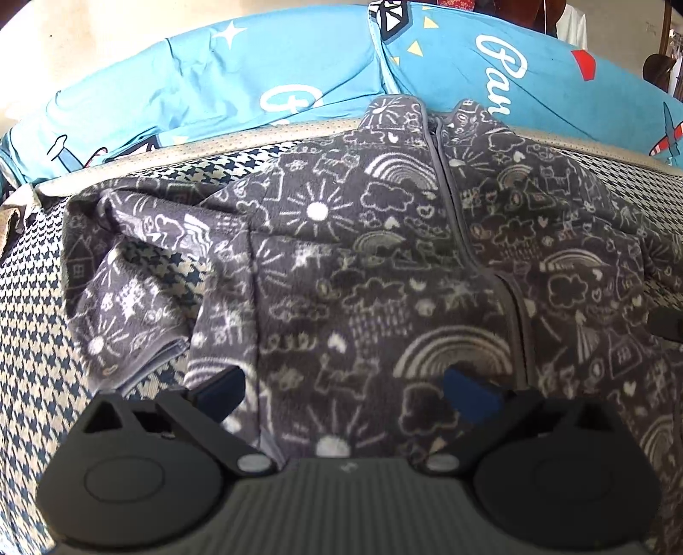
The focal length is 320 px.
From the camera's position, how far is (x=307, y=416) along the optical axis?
5.77 inches

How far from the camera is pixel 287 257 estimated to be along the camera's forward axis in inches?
8.32

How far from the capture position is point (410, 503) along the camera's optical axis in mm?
48

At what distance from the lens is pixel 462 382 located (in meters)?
0.116

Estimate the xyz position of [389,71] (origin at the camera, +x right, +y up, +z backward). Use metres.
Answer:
(0.052, 0.276, -0.319)

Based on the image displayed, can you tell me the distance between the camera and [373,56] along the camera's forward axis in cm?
31.4

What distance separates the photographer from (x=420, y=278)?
0.195 meters

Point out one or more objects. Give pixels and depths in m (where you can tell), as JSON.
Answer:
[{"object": "houndstooth cover", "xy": [39, 350]}, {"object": "grey fleece zip jacket", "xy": [384, 273], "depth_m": 0.200}]

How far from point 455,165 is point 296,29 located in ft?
0.879

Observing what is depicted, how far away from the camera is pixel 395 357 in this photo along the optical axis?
6.66 inches

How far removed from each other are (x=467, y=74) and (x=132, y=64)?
464 mm

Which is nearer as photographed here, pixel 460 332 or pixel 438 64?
pixel 460 332

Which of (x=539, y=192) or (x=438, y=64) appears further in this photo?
(x=438, y=64)

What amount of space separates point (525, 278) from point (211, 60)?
0.428 metres

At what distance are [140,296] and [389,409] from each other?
207 mm

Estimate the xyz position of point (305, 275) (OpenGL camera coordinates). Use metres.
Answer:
(-0.028, 0.013, -0.207)

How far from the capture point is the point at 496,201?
0.245 meters

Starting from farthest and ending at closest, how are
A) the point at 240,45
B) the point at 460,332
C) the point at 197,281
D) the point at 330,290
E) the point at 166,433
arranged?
the point at 240,45, the point at 197,281, the point at 330,290, the point at 460,332, the point at 166,433
